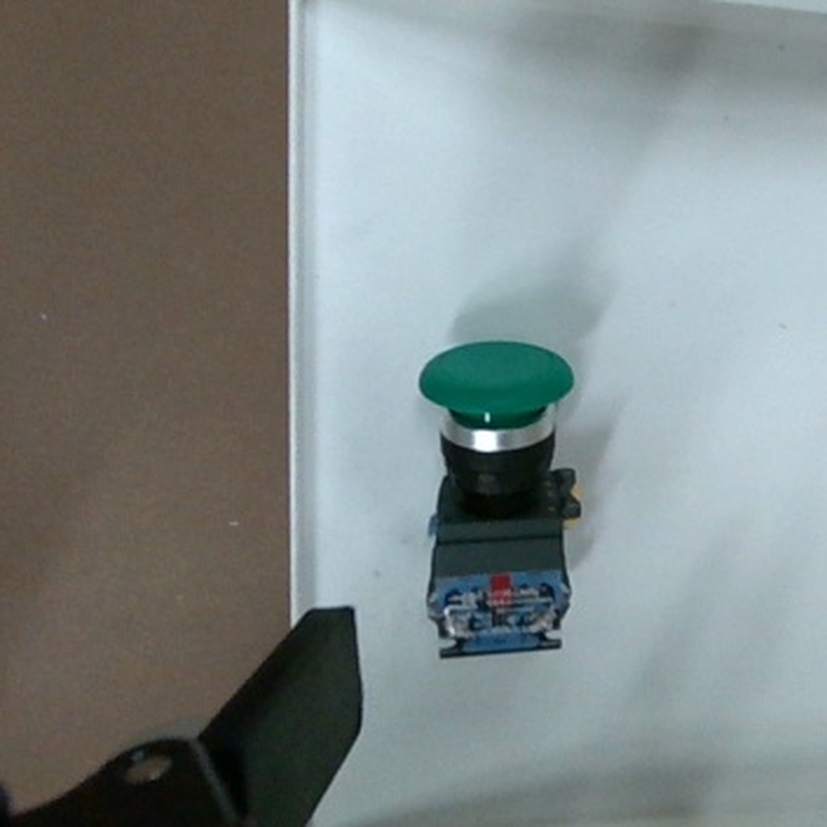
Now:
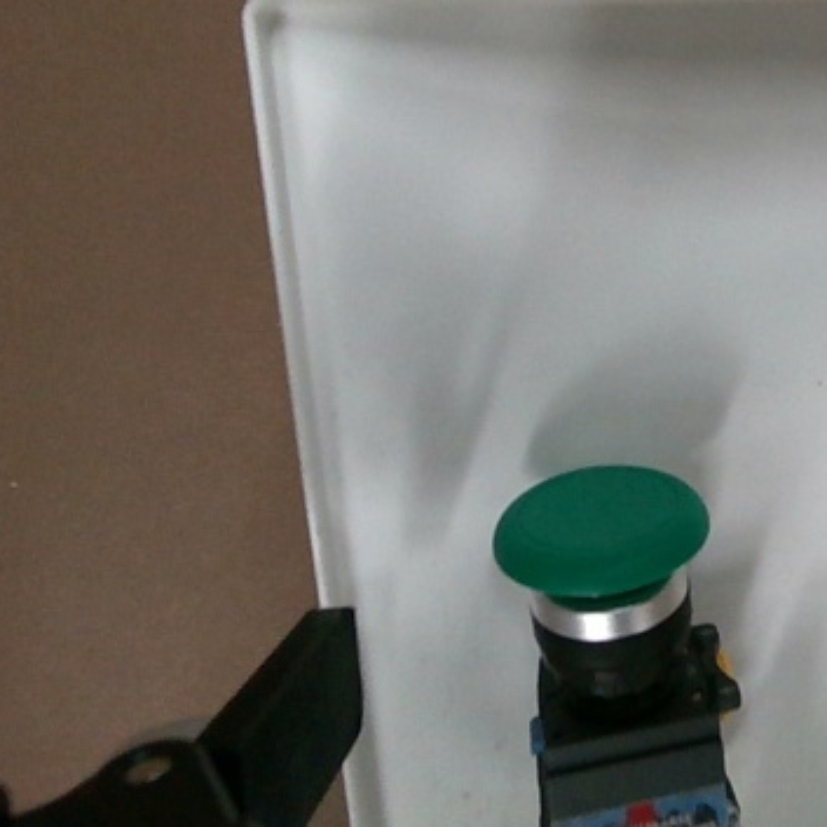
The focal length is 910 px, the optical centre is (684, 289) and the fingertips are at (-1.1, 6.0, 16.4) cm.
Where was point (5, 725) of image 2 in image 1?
[10, 508]
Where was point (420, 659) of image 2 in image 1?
[356, 463]
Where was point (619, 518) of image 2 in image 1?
[512, 369]
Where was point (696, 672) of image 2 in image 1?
[553, 494]
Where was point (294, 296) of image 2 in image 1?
[299, 190]
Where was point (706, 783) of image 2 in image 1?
[549, 568]
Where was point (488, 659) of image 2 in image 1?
[405, 474]
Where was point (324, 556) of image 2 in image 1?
[297, 375]
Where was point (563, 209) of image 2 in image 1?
[503, 154]
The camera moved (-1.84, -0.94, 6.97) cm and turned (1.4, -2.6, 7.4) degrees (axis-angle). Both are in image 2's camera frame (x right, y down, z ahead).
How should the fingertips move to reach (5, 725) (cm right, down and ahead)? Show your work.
In image 1: (10, 508)
Lens distortion: small
Corrected for the turn = (10, 508) rotated by (-1.4, 2.6, -7.4) degrees = (101, 605)
Parallax in y = 605 - 725 = -120 px
Pixels from centre = 605 - 289 = 316 px
Depth = (focal length · move down - pixels from centre · move ahead) / parallax = (910 · (-0.94) - 316 · 6.97) / (-120) = (-855.4 - 2202.52) / (-120) = -3057.92 / (-120) = 25.5 cm
Right of the camera ≈ -19.3 cm
Down from the camera ≈ 12.4 cm
Offset = (right, down, depth) - fingertips = (-19.3, 12.4, 25.5) - (-1.1, 6.0, 16.4) = (-18.2, 6.4, 9.1) cm
Between the fingers? no
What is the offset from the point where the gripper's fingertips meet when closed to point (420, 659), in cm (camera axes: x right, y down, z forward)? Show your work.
In image 1: (356, 463)
Lens distortion: small
Corrected for the turn = (356, 463) rotated by (-1.4, 2.6, -7.4) degrees = (426, 521)
Parallax in y = 521 - 659 = -138 px
Pixels from centre = 521 - 289 = 232 px
Depth = (focal length · move down - pixels from centre · move ahead) / parallax = (910 · (-0.94) - 232 · 6.97) / (-138) = (-855.4 - 1617.04) / (-138) = -2472.44 / (-138) = 17.9 cm
Right of the camera = (x - centre x) · depth / focal length = (420 - 684) · 17.9 / 910 = -5.2 cm
Down from the camera = (y - centre y) · depth / focal length = (659 - 289) · 17.9 / 910 = 7.3 cm
Offset = (right, down, depth) - fingertips = (-5.2, 7.3, 17.9) - (-1.1, 6.0, 16.4) = (-4.1, 1.3, 1.5) cm
Between the fingers? maybe
